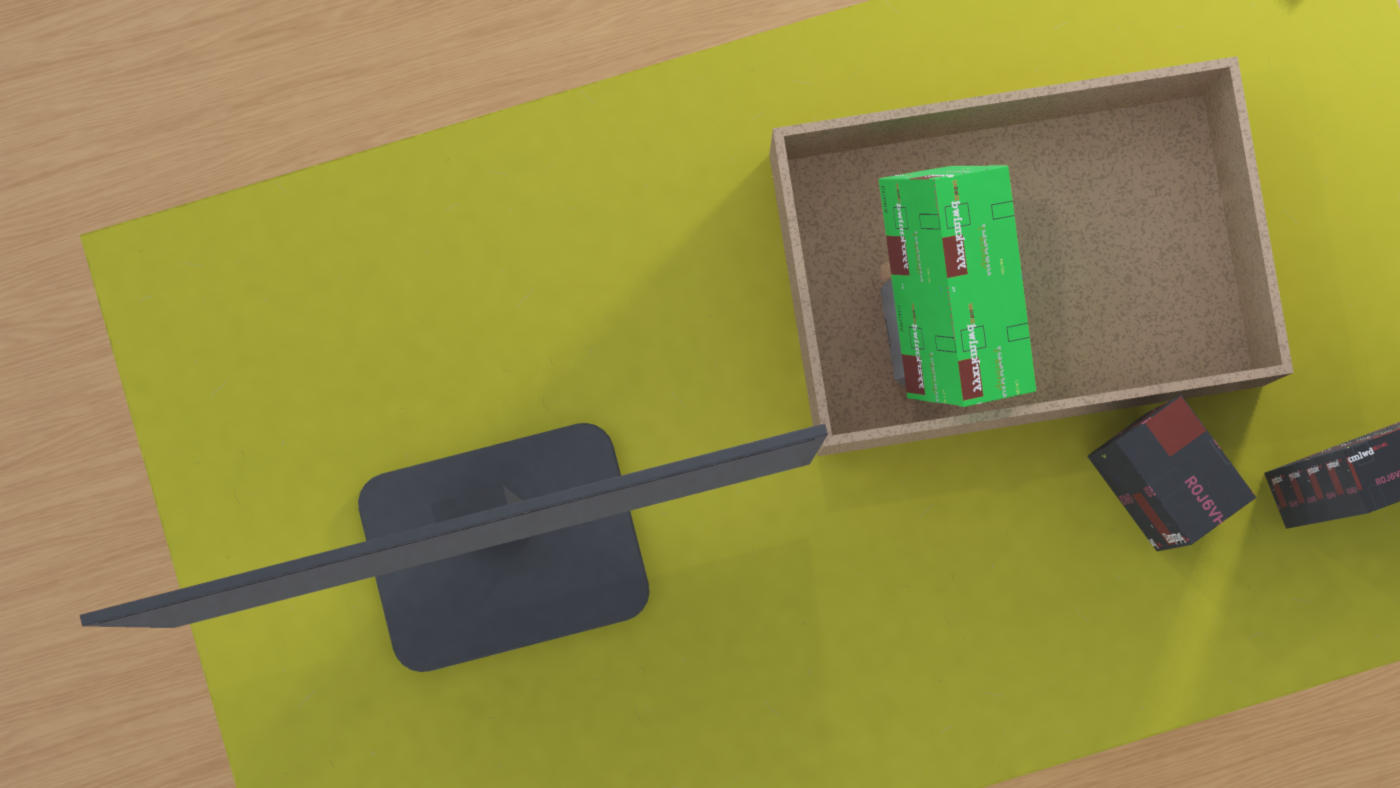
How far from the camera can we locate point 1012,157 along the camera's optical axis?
231.9 centimetres

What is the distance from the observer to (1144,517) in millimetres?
2239

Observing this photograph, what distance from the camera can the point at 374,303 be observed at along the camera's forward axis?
7.584ft

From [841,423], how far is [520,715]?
14.30 inches

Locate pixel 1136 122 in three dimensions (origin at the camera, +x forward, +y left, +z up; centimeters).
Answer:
(232.2, -37.1, 23.1)

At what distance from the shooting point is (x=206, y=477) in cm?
229.9

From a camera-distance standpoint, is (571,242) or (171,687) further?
(171,687)

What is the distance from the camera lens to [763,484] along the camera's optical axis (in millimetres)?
2298

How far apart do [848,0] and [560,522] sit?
1.124 m

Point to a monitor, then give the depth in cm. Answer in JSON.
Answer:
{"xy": [496, 578], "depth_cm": 228.1}

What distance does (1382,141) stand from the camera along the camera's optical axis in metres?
2.323

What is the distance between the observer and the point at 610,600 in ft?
7.478

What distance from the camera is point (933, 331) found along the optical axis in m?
2.160

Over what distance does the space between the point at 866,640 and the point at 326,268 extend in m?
0.553

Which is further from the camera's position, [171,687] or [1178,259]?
[171,687]

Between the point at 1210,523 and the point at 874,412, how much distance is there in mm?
315

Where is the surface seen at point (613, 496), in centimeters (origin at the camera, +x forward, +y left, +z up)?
(190.4, 6.0, -7.1)

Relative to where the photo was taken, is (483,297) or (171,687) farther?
(171,687)
